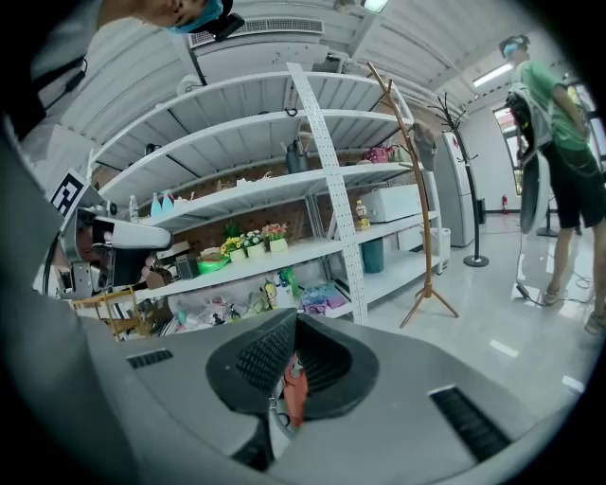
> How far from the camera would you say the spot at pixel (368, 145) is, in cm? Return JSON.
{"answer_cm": 132.8}
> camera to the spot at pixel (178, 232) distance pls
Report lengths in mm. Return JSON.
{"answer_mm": 1198}
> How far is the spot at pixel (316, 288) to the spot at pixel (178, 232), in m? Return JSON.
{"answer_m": 1.439}
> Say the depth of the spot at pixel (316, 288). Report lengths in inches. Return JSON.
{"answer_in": 39.9}
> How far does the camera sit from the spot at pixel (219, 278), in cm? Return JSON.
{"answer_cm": 71.7}
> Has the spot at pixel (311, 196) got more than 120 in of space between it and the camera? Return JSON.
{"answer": false}
